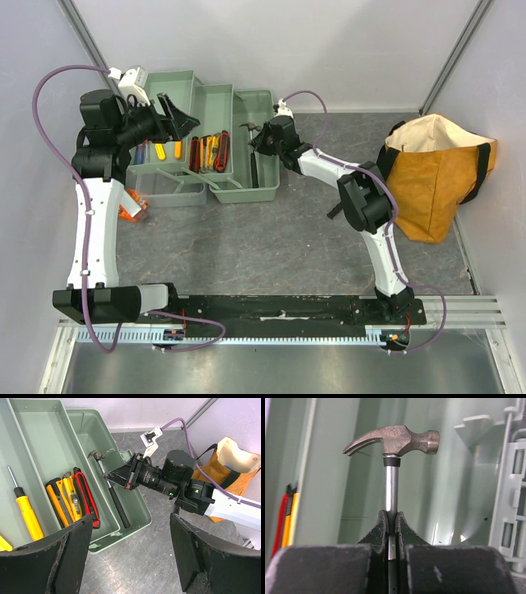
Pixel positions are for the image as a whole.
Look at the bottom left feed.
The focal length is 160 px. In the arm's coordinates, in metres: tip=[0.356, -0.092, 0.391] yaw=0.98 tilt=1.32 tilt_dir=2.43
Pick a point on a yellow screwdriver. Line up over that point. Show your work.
Yellow screwdriver: pixel (26, 512)
Going straight down, the gripper lands at: (78, 553)
Gap right in the picture ≈ -0.115 m
Gap up in the picture ≈ 0.043 m
Picture right, in the arm's axes = (cos(yaw), sin(yaw)) = (cos(0.98), sin(0.98)) = (0.557, 0.830)
Picture up, in the arm's axes = (-sin(yaw), cos(yaw)) = (-0.830, 0.557)
Move = gap right × picture right + gap up × picture up = -0.115 × (0.557, 0.830) + 0.043 × (-0.830, 0.557) = (-0.100, -0.071) m
New position = tip + move = (0.356, -0.092) + (-0.100, -0.071) = (0.256, -0.163) m
Length of the move = √((-0.100)² + (-0.071)²) = 0.123 m
Lined up to begin with (within 0.02 m)? 0.123 ≥ 0.02, so no
